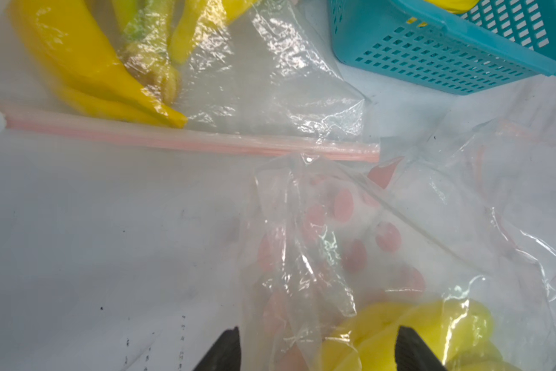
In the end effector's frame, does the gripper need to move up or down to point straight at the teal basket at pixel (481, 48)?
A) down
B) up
B) up
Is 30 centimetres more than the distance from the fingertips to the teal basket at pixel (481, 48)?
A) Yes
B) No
A) Yes
